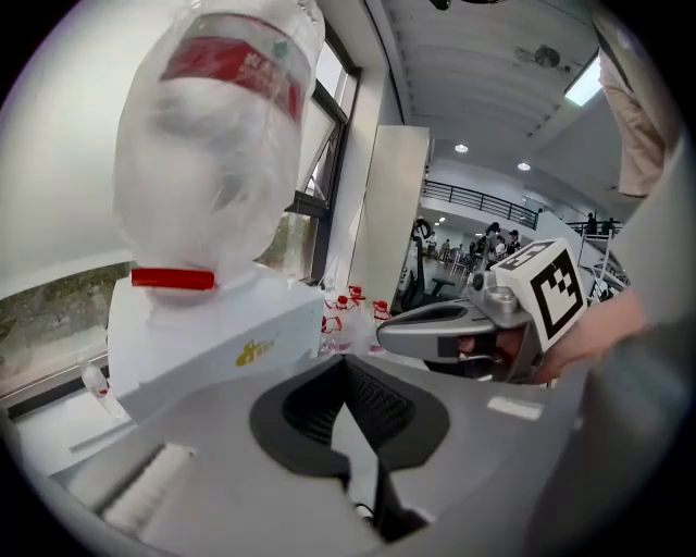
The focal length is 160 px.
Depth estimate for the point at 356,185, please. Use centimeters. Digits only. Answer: 120.0
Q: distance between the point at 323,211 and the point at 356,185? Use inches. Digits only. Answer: 13.2
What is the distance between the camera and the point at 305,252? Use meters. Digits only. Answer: 1.478
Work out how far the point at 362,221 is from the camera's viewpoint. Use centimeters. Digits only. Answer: 125.4
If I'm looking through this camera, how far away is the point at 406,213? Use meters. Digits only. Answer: 1.103
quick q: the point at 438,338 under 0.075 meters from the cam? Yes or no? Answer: No.
